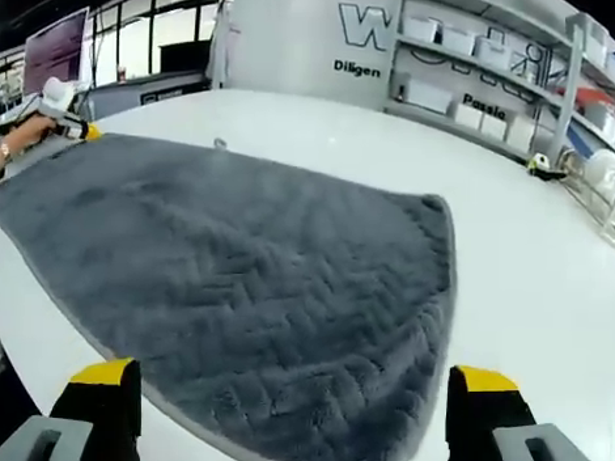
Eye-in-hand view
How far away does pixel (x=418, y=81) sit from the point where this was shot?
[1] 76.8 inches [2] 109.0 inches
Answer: [1] 76.8 inches
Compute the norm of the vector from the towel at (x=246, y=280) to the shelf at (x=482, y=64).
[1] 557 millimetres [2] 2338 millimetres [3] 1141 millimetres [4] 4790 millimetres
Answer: [2] 2338 millimetres
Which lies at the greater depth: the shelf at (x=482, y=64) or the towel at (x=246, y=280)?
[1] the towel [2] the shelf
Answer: [2] the shelf
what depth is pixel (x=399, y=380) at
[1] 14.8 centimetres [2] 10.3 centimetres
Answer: [1] 14.8 centimetres
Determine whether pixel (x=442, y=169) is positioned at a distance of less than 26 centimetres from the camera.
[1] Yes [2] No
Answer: [2] No
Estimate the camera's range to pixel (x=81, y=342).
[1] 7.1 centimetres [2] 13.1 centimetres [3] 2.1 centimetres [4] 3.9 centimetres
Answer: [2] 13.1 centimetres
